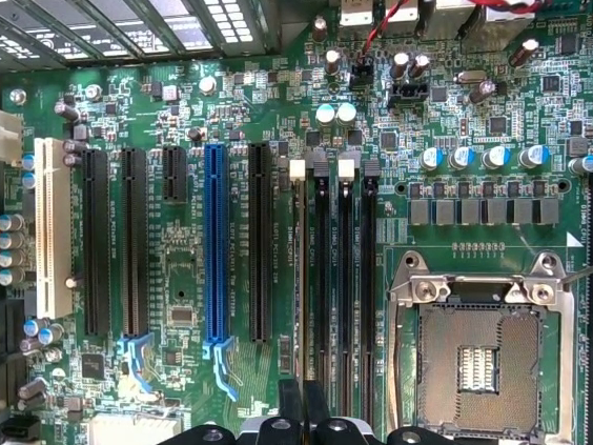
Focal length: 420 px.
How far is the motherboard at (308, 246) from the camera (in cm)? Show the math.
Real size ≈ 26.4 cm
Opposite edges: (22, 246), (588, 246)
Size in the image = 588 − 22 = 566 px
Distance = focal length × real size / size in the image = 420 × 26.4 / 566 = 19.6 cm
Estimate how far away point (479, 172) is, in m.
0.180
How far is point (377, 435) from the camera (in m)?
0.187
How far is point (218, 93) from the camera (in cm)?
19.7
